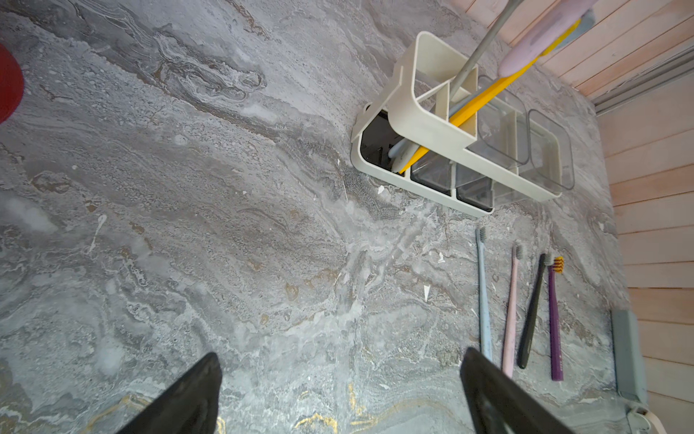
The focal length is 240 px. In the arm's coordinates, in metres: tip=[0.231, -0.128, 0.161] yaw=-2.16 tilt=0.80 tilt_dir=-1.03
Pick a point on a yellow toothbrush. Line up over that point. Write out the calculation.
Yellow toothbrush: pixel (500, 85)
Going straight down, the gripper lands at: (277, 316)
Error right in the image ≈ 0.141 m
Error up in the image ≈ 0.170 m
Image right, in the arm's axes = (cos(yaw), sin(yaw)) = (cos(-2.16), sin(-2.16)) = (-0.556, -0.831)
Image up, in the arm's axes = (-sin(yaw), cos(yaw)) = (0.831, -0.556)
Move = error right * image right + error up * image up = 0.141 * (-0.556, -0.831) + 0.170 * (0.831, -0.556) = (0.063, -0.212) m
Goal = tip + move = (0.231, -0.128) + (0.063, -0.212) = (0.294, -0.340) m
Distance to move = sqrt(0.063^2 + (-0.212)^2) = 0.221 m
Already lined up (within 0.02 m)? 0.221 >= 0.02, so no
